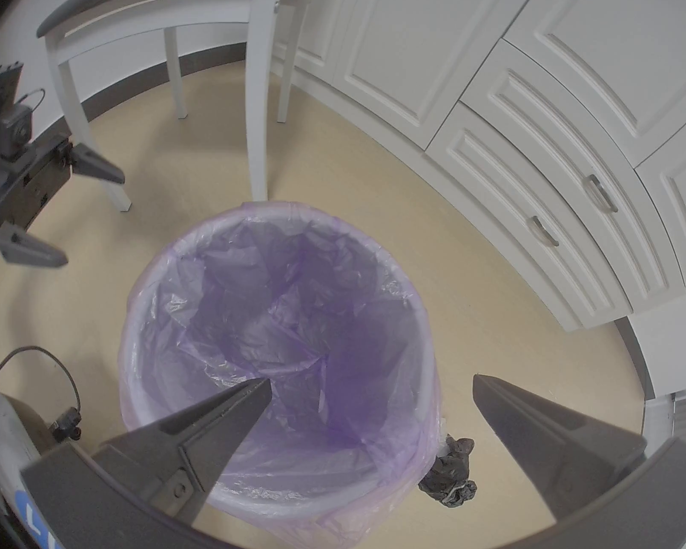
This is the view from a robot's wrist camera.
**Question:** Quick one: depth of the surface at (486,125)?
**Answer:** Its depth is about 15.5 inches.

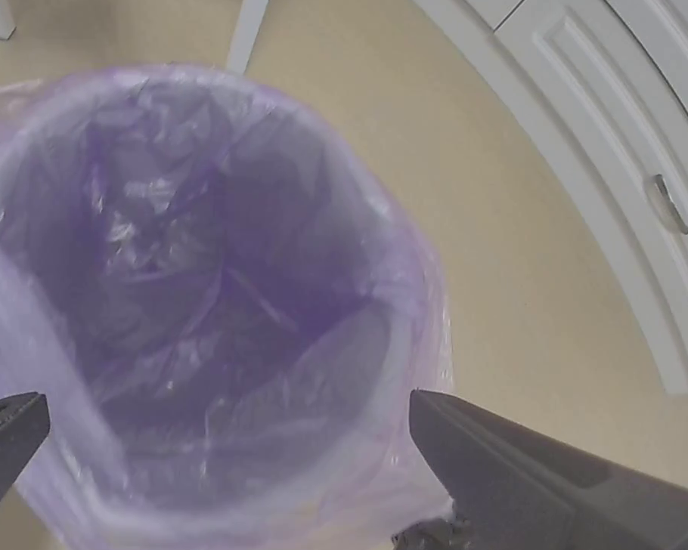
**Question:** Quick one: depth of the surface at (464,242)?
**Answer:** Its depth is about 22.5 inches.

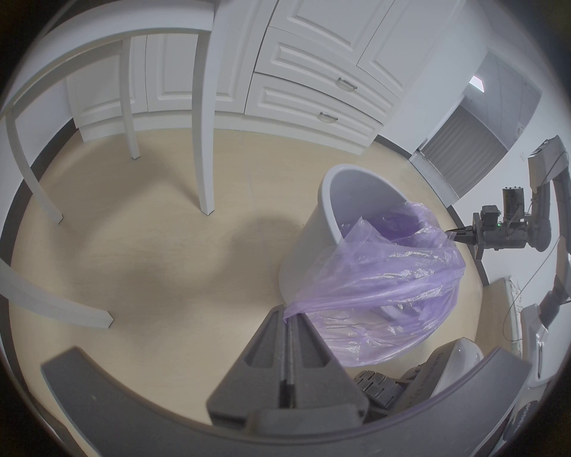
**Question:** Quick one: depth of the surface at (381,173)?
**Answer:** Its depth is about 36.8 inches.

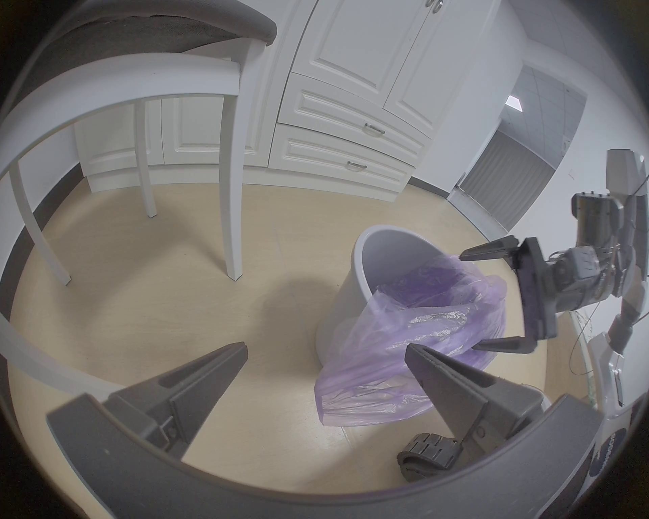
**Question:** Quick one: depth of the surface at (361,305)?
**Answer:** Its depth is about 6.3 inches.

